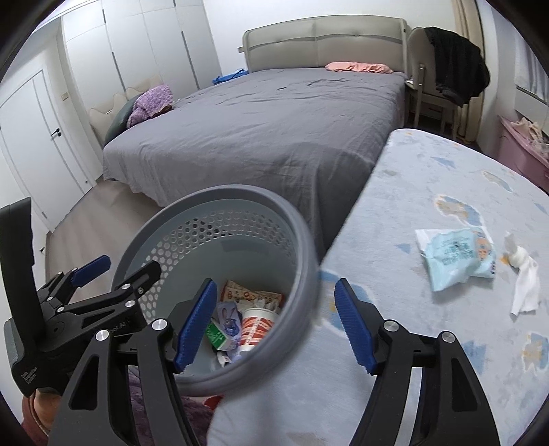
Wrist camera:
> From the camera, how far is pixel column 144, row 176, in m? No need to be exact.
0.72 meters.
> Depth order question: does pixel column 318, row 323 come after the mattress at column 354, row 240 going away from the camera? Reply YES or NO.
NO.
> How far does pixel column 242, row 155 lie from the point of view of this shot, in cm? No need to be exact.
37 centimeters.
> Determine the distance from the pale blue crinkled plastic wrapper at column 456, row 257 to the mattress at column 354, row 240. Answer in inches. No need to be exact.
4 inches.
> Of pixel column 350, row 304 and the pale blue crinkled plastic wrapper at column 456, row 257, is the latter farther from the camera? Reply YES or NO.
YES.
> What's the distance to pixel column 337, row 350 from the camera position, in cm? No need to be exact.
15 centimeters.
